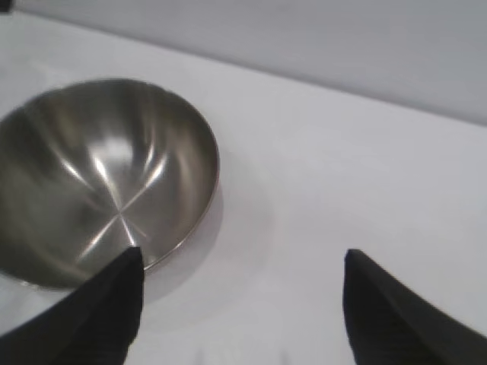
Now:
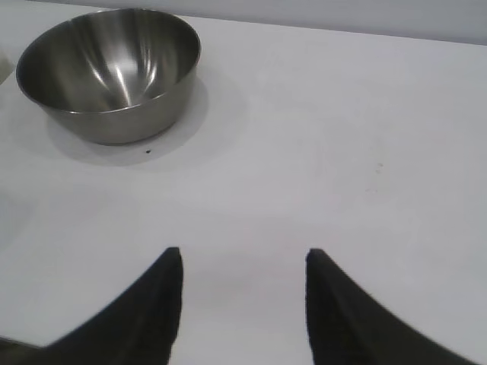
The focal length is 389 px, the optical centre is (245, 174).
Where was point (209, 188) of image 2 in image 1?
out of view
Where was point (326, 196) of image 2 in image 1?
out of view
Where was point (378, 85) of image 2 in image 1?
[432, 217]
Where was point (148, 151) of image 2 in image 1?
hidden
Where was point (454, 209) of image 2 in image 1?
out of view
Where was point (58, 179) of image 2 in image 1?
out of view
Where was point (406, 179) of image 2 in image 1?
out of view
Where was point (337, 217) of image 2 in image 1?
out of view
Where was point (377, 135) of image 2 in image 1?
hidden
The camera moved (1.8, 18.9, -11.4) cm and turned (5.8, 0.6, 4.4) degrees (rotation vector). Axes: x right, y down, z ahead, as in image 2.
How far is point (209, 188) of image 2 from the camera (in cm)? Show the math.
Same point in image 1: out of view, so can't triangulate
Depth ≈ 40.3 cm
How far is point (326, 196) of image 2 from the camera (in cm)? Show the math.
Same point in image 1: out of view, so can't triangulate
Depth ≈ 39.6 cm
